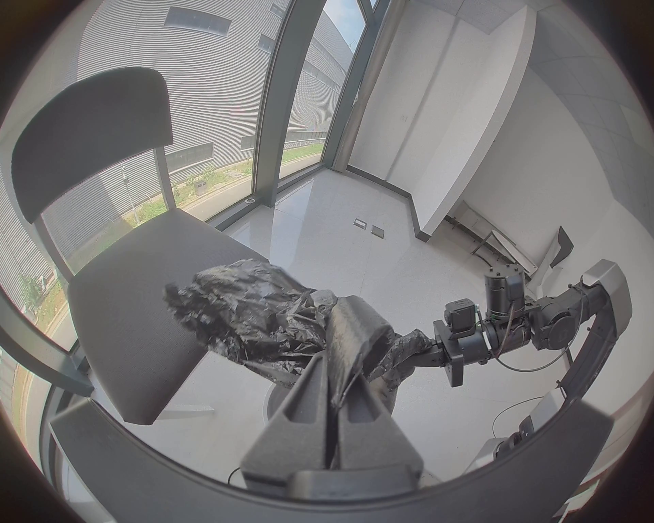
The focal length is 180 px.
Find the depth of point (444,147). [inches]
65.3 in.

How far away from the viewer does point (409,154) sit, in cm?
212.4 cm.

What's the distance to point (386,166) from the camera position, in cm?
234.2 cm.

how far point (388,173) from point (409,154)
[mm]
421 mm.

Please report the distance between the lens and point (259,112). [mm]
813 mm.

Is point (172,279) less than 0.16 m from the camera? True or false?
False.

